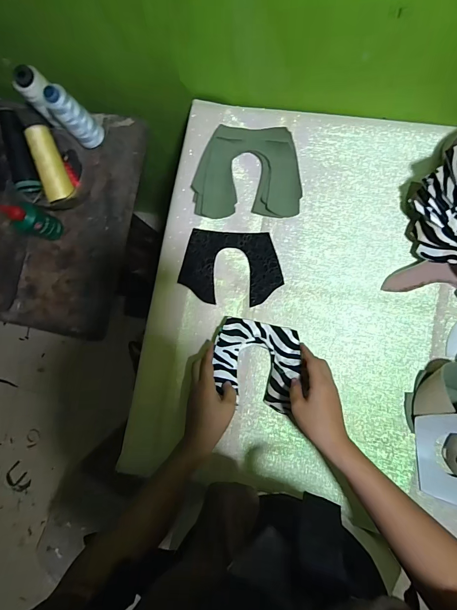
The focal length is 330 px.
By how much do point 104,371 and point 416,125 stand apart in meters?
1.327

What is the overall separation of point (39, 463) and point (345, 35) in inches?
62.98

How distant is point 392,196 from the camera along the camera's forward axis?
498 mm

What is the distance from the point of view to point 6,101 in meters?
0.622

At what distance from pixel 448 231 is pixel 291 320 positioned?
0.802 ft

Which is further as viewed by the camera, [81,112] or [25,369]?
[25,369]

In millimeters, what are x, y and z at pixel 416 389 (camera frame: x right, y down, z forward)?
(270, 121, 474)

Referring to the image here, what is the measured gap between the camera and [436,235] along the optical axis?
0.455 meters

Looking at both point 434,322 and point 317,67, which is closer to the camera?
point 317,67

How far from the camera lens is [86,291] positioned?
57.4 centimetres

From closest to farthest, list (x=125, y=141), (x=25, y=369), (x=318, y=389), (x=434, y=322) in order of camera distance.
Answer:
(x=318, y=389) < (x=434, y=322) < (x=125, y=141) < (x=25, y=369)

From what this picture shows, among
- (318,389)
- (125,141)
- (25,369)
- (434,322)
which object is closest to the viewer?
(318,389)

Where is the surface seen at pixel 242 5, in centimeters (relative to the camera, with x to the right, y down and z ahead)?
(1.6, -33.6, 37.1)

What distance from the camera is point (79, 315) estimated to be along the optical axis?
0.569 metres

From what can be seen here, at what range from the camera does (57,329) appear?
0.566m

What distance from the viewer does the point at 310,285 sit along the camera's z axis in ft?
1.676

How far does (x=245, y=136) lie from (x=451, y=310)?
406mm

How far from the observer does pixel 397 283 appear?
19.26 inches

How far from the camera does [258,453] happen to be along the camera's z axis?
1.659 ft

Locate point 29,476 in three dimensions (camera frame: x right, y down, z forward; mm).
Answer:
(-783, 675, 1301)

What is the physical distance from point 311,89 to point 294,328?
13.62 inches

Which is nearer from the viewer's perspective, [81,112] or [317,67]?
[317,67]

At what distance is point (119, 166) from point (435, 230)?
501 mm
